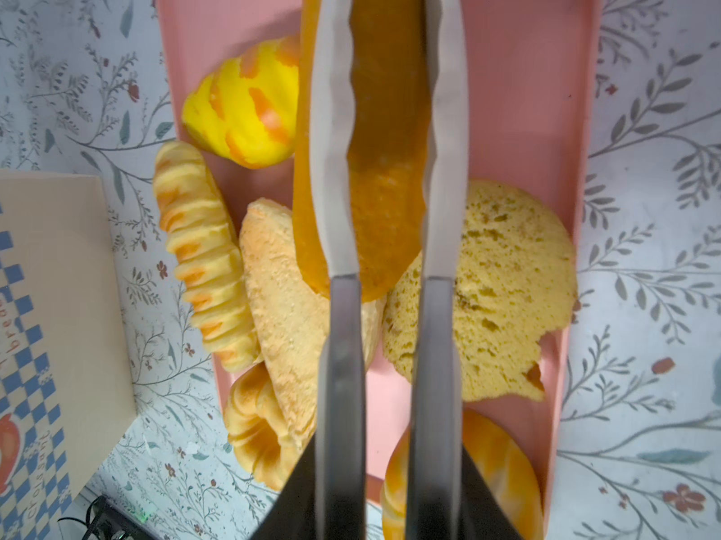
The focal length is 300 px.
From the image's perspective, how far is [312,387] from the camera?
17.4cm

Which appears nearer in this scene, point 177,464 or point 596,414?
point 596,414

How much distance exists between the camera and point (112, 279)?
0.356m

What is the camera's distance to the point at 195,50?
0.227 metres

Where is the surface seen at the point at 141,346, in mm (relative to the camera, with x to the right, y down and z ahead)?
(-246, 81, 368)

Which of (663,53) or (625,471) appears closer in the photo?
(663,53)

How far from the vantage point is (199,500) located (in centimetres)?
38.4

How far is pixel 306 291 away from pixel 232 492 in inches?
11.76

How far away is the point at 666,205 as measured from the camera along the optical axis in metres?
0.122

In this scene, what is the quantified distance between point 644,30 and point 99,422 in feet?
1.707

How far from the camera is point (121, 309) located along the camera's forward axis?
1.220 feet

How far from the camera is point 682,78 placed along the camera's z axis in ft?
0.365

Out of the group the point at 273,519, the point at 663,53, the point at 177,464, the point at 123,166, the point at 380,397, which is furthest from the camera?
the point at 177,464

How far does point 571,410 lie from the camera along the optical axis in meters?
0.160

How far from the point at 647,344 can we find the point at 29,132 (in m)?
0.604

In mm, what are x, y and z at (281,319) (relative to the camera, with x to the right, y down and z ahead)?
(-45, 27, 182)

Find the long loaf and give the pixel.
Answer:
[387,187]

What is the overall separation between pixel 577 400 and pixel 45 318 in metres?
0.401
